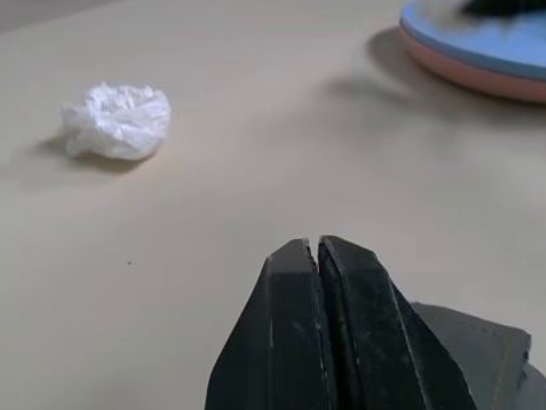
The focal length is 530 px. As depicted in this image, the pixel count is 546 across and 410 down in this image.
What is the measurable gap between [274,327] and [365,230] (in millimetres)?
191

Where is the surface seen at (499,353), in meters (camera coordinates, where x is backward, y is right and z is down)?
(-0.163, 0.070, 0.046)

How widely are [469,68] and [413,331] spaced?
14.17 inches

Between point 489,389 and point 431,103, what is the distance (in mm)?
260

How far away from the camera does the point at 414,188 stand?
0.938 ft

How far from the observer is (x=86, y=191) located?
0.867 feet

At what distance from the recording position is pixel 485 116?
1.188ft

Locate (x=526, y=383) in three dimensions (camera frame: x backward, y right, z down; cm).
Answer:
(-15.6, 7.5, 5.3)

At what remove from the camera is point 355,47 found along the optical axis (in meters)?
0.454

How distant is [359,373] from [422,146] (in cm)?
28.0

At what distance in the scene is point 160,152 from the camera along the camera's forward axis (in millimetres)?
299

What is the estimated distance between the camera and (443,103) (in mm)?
376

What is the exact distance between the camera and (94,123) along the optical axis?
28.0cm

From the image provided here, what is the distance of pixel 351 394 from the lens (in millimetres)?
61

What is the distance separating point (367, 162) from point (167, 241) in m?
0.128

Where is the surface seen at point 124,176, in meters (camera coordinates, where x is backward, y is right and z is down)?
(-0.277, -0.078, -0.015)

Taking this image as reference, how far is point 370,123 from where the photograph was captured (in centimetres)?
34.4

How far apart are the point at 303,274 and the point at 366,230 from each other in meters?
0.180
